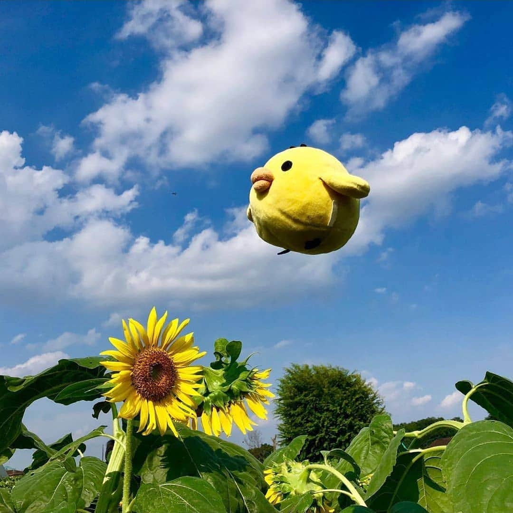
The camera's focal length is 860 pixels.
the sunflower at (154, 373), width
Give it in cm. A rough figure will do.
Approximately 17cm.
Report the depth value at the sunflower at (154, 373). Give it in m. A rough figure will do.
About 1.63m from the camera.
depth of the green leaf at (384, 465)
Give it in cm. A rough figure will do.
About 152cm from the camera.
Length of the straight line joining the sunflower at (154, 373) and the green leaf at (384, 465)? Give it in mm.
My estimate is 459mm.
